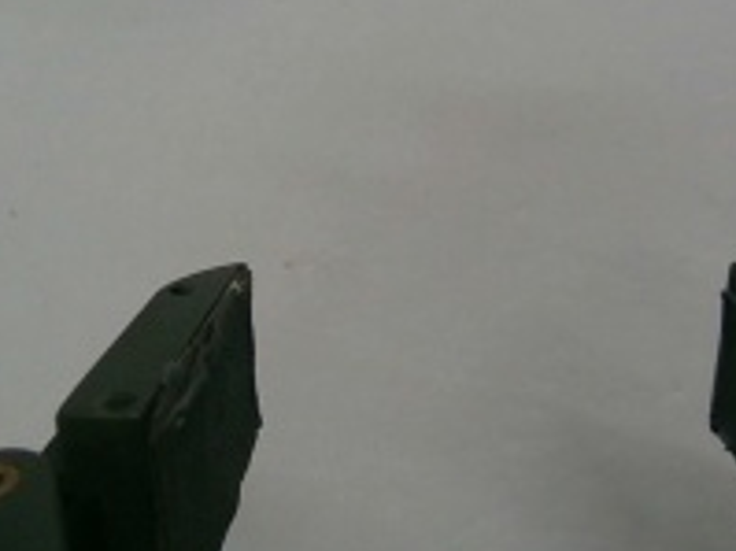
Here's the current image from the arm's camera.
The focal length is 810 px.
What's the depth to the point at (608, 86), in millimetres? Answer: 166
Give me the depth of the point at (1, 72). In millimetres, please. Answer: 207
Find the difference in distance from the camera, the point at (194, 49) versus the point at (578, 449). In millimetres, please. Answer: 67
Please report the distance between the lens and the point at (393, 401). In millimetres, please. Answer: 141
Checking: how far is the point at (312, 116) from my camera right now, in millimetres? Answer: 178
What depth does the camera see the point at (24, 179) at, in millimetres? Answer: 186
